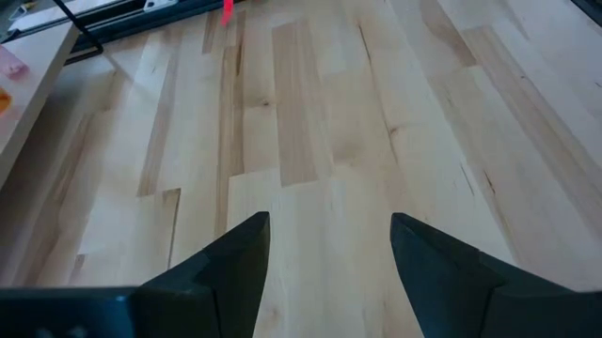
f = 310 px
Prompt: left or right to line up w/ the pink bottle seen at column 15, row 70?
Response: Left.

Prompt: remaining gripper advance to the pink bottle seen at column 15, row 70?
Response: 10.5 in.

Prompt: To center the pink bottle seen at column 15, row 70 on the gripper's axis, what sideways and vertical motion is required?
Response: Left by 13.4 in, up by 1.8 in.

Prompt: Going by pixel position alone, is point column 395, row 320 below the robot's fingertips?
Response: Yes.

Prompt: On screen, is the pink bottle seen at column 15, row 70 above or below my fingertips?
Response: Above.

